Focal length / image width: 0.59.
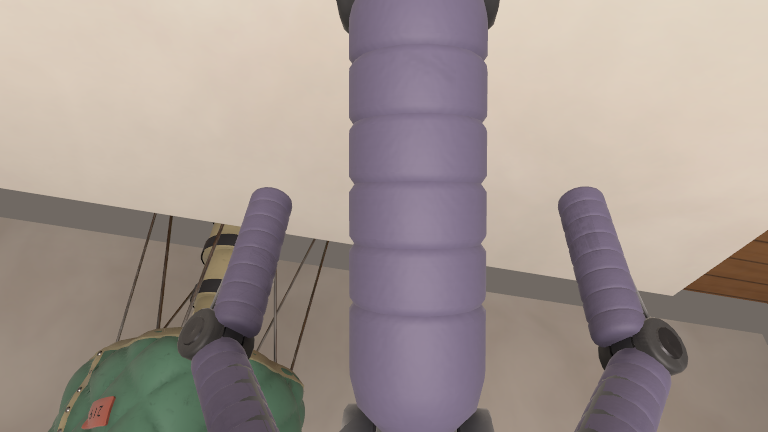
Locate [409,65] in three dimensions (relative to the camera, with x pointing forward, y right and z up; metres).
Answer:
(0.040, 0.002, 0.013)

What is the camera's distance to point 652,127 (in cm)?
47.7

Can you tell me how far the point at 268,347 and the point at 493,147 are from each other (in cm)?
156.7

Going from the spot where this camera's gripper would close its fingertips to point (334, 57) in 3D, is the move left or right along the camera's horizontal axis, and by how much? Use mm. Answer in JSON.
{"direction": "left", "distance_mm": 57}

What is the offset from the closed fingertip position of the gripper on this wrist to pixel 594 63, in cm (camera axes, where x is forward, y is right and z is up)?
(29.4, 18.2, 11.5)

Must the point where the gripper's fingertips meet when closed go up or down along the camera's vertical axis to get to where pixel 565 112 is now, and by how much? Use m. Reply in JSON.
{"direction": "up", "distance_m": 0.080}

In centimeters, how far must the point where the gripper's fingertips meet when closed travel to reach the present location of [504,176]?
43.6

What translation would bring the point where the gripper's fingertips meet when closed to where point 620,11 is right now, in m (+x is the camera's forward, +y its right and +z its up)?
(0.256, 0.186, 0.146)

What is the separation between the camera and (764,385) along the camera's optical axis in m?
2.191

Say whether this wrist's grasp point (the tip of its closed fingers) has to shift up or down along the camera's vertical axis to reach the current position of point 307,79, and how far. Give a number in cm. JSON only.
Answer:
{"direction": "up", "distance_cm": 11.0}

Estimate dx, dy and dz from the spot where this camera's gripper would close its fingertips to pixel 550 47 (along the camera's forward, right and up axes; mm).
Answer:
(284, 138, 126)

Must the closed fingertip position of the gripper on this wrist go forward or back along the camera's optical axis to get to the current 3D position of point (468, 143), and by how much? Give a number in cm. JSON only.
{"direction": "back", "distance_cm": 8.8}

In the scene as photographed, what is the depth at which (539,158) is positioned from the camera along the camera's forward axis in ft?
1.705

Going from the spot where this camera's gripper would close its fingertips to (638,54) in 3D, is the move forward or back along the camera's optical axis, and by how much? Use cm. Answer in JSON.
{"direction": "forward", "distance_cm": 28.5}

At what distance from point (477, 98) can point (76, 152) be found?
0.639m

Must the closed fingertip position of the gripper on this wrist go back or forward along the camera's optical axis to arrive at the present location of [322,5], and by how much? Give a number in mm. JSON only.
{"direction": "forward", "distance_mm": 266}

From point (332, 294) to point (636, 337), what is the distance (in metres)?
1.969

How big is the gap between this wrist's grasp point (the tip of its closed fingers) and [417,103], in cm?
9.1

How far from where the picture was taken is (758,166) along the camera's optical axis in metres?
0.511

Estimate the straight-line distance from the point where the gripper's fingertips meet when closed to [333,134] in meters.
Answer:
0.390
